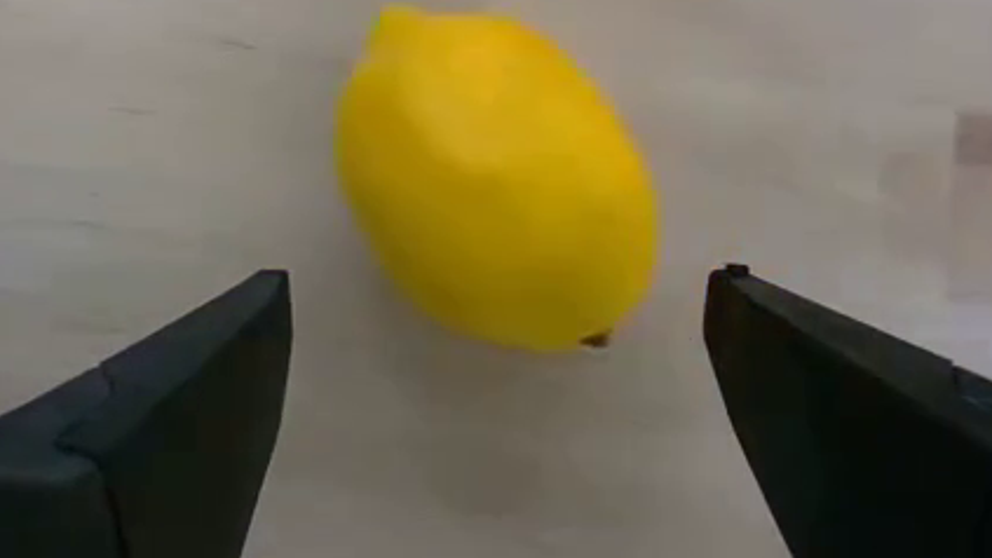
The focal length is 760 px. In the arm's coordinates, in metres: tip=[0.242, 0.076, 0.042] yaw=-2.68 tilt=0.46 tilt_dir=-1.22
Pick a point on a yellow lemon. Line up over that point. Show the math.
Yellow lemon: pixel (493, 181)
Spot straight below the gripper: (491, 295)
Offset right in the picture: about 0.000 m
Offset up in the picture: about 0.018 m
Picture right, in the arm's axes = (cos(yaw), sin(yaw)) = (cos(-2.68), sin(-2.68)) = (-0.895, -0.445)
Picture up, in the arm's axes = (-sin(yaw), cos(yaw)) = (0.445, -0.895)
Move = offset right * picture right + offset up * picture up = 0.000 * (-0.895, -0.445) + 0.018 * (0.445, -0.895) = (0.008, -0.016) m
Goal = tip + move = (0.242, 0.076) + (0.008, -0.016) = (0.250, 0.060) m
Length of the move = sqrt(0.008^2 + (-0.016)^2) = 0.018 m
Already lined up (within 0.02 m)? 0.018 < 0.02, so yes
